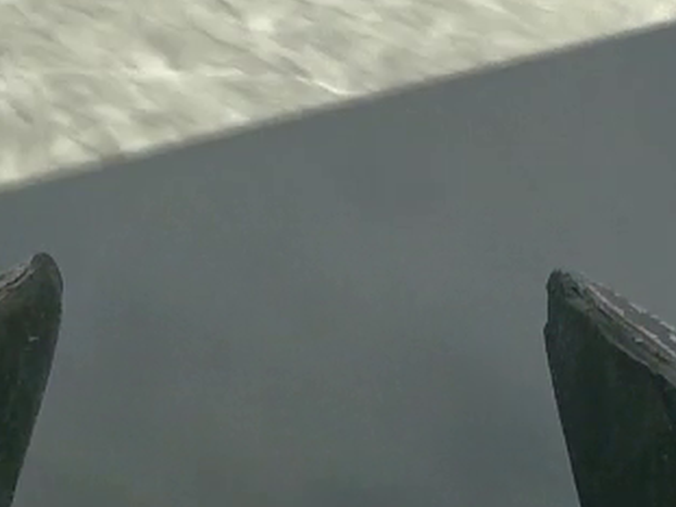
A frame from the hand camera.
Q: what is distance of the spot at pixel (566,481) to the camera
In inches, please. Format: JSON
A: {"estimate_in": 11.0}
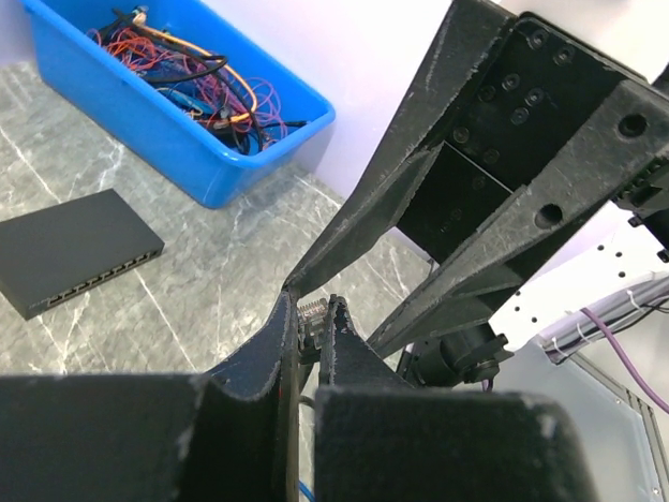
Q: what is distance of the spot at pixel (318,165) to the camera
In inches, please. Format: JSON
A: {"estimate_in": 32.6}
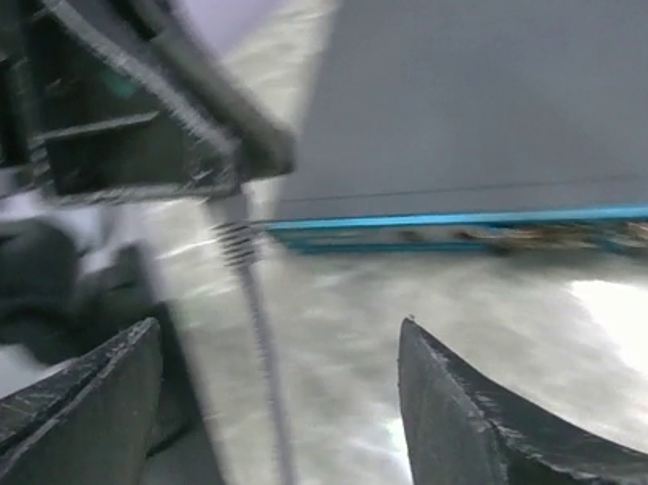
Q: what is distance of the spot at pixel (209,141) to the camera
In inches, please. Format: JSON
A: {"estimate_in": 6.9}
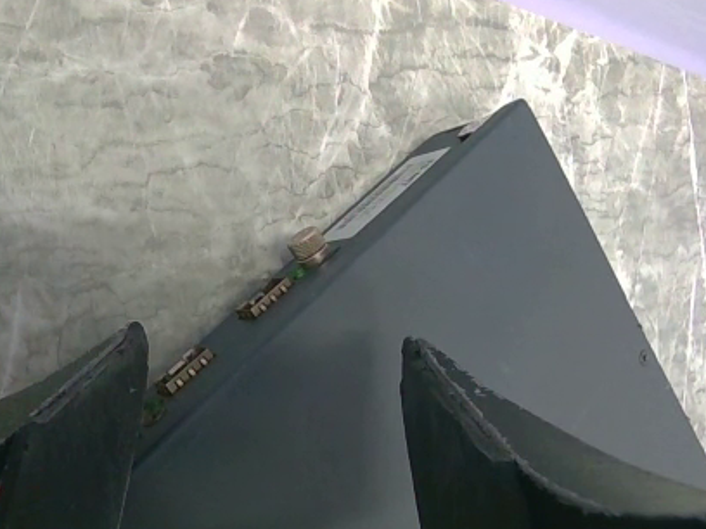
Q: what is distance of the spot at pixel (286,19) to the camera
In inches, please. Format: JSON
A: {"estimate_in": 8.4}
